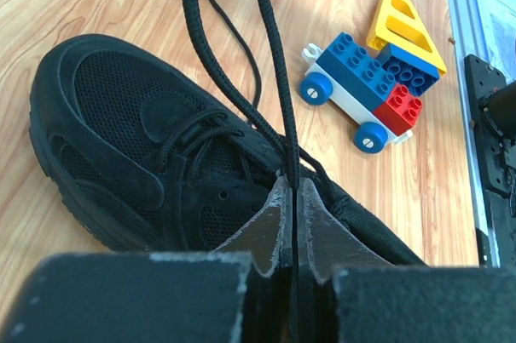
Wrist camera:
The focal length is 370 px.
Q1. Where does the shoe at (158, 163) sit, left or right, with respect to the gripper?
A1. left

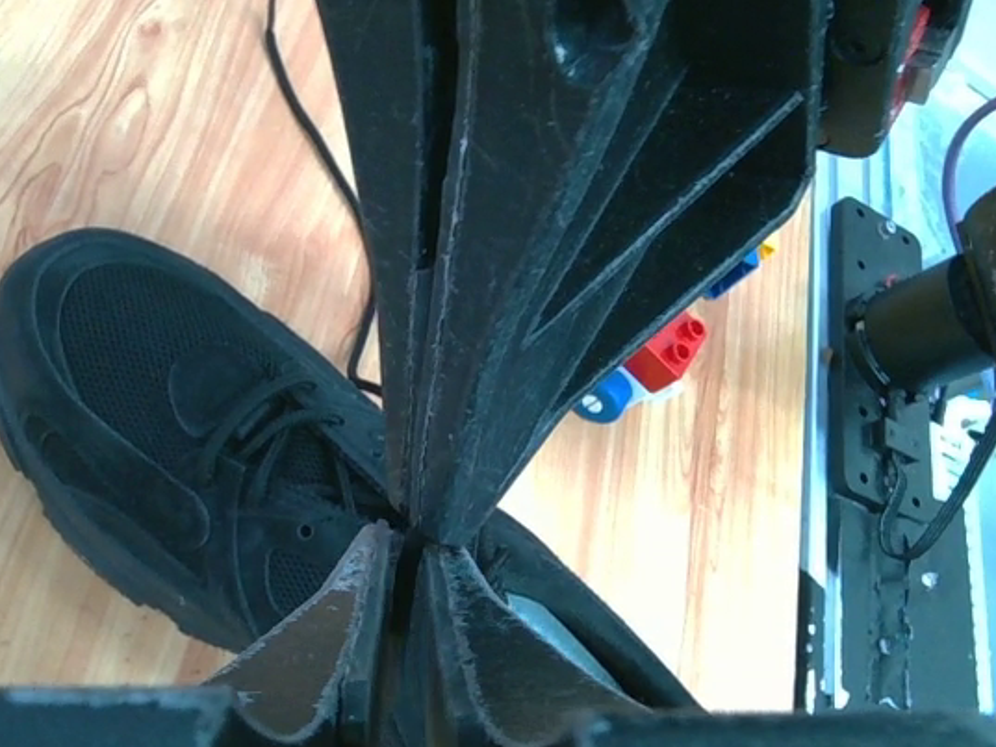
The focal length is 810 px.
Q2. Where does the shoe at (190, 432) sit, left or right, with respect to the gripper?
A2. left

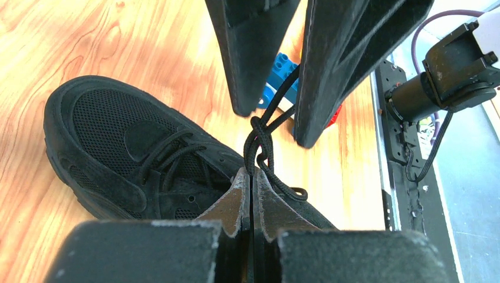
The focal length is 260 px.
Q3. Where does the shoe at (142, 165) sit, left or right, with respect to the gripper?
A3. left

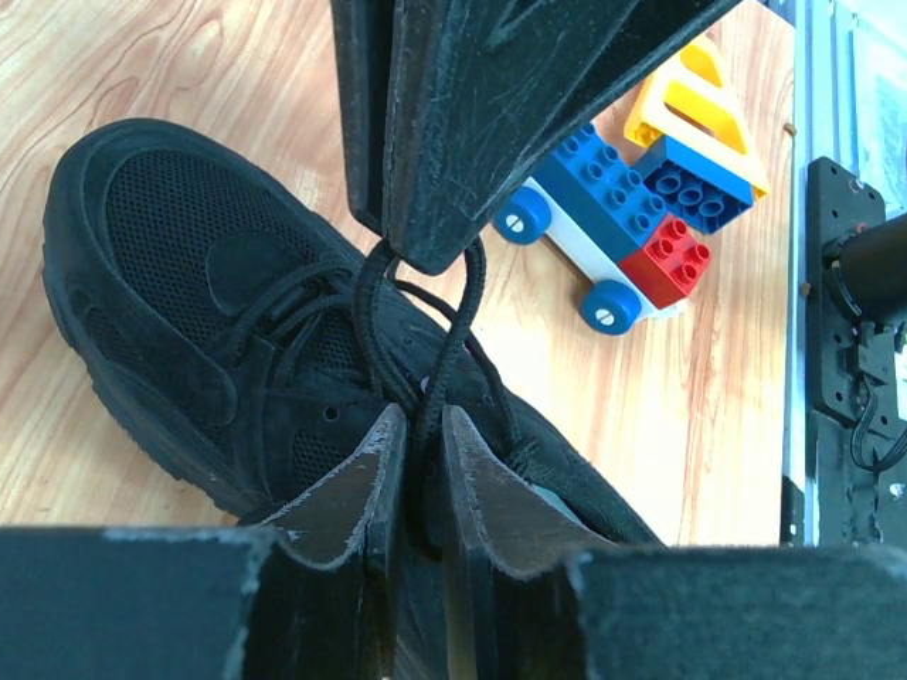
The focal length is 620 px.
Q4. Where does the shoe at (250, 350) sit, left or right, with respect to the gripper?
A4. left

